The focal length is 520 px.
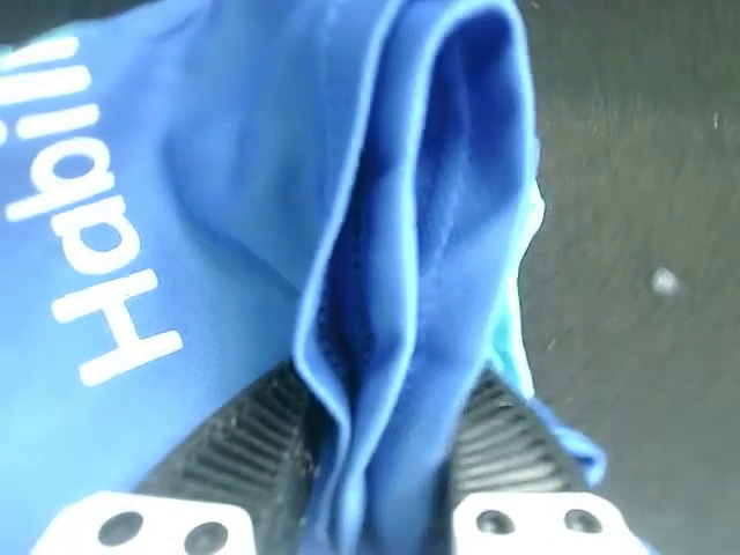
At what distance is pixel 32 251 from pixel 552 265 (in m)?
0.134

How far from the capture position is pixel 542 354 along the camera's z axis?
158mm

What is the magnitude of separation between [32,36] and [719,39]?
8.26 inches

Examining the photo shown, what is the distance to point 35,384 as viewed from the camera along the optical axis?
0.098 meters

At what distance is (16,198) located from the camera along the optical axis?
100mm

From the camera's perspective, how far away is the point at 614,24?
6.68 inches

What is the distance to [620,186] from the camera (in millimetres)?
168

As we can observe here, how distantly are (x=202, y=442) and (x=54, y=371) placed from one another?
35mm

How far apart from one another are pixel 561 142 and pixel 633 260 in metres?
0.044

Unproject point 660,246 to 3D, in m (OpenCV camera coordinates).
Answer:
(0.090, -0.010, 0.170)

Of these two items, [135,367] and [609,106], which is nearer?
[135,367]

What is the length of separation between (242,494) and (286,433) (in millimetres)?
14

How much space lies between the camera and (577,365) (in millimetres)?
161

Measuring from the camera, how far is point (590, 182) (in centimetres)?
16.5

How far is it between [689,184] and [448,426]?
0.441ft

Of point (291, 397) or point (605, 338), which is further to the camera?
point (605, 338)

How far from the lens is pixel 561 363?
0.524 ft

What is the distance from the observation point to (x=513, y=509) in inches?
3.05

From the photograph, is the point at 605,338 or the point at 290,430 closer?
the point at 290,430

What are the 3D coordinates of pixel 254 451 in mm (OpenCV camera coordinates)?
(-22, 30, 89)

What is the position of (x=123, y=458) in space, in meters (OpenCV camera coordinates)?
(-0.049, 0.034, 0.098)
